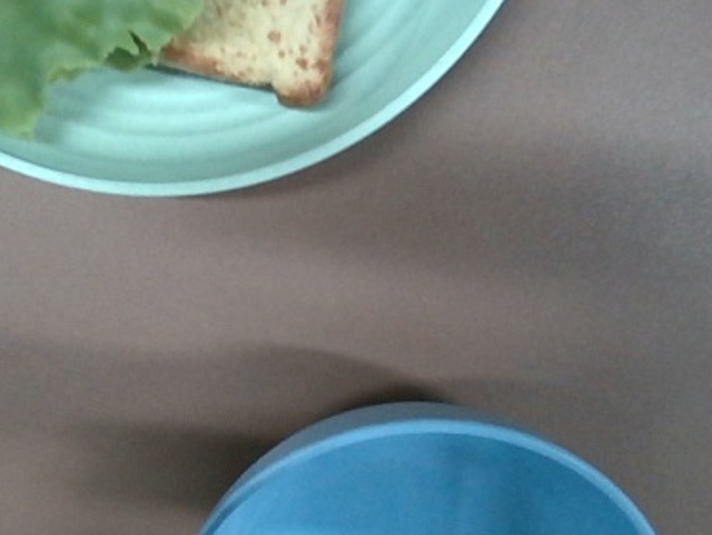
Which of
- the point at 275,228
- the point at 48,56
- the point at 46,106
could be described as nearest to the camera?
the point at 48,56

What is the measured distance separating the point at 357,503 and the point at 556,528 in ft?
0.197

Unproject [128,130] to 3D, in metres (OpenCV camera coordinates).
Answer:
(-0.061, -0.037, 0.198)

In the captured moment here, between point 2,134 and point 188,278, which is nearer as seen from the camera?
point 2,134

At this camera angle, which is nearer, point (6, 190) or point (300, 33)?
point (300, 33)

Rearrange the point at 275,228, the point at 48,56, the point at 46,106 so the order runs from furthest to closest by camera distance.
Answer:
the point at 275,228 > the point at 46,106 > the point at 48,56

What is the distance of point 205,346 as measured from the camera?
0.728ft

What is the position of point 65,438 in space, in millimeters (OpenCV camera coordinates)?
(-92, 54, 225)

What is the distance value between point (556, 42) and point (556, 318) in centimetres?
7.9

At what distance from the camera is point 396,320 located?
0.737 ft

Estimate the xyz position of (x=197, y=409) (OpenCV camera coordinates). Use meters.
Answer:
(-0.050, 0.044, 0.226)

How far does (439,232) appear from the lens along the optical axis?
0.220m

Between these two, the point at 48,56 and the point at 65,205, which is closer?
the point at 48,56

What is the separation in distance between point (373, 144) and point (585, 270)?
0.241 feet

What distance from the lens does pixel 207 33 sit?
179mm

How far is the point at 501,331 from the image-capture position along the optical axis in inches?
8.97

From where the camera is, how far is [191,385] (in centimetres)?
22.4

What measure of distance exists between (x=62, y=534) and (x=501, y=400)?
149mm

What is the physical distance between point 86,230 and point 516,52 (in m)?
0.131

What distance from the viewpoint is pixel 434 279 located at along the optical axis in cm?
22.3

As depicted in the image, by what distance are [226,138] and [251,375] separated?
2.86 inches

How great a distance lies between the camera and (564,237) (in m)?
0.223

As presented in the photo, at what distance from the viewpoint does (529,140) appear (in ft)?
0.712
